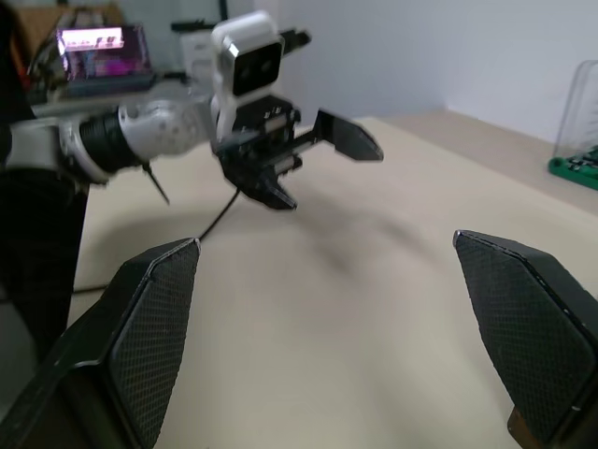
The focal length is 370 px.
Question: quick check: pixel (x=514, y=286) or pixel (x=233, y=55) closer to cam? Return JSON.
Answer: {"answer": "pixel (x=514, y=286)"}

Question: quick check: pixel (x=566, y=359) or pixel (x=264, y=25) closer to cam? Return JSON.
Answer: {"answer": "pixel (x=566, y=359)"}

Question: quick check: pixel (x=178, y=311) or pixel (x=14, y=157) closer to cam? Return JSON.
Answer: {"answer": "pixel (x=178, y=311)"}

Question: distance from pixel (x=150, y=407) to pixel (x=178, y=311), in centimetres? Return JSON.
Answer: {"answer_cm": 2.0}

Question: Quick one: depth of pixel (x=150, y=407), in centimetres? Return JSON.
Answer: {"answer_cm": 6.7}

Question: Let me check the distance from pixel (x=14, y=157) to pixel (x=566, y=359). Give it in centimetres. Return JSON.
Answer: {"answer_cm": 40.0}

